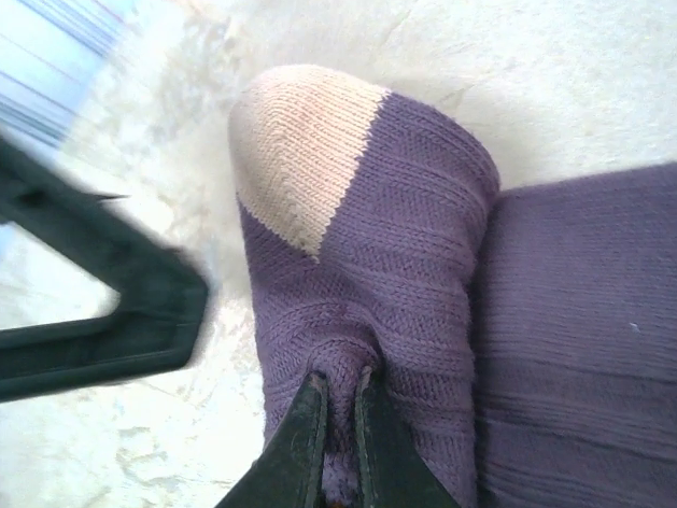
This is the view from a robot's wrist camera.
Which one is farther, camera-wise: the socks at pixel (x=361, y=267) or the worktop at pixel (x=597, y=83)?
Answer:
The worktop
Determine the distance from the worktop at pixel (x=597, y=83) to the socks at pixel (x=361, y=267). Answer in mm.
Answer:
Roughly 85 mm
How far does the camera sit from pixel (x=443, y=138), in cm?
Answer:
Roughly 9.1 cm
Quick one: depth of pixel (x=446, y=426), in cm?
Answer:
Roughly 8.5 cm
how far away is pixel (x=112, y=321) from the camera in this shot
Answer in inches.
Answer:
Roughly 3.1 in
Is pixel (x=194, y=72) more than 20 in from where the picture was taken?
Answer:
No
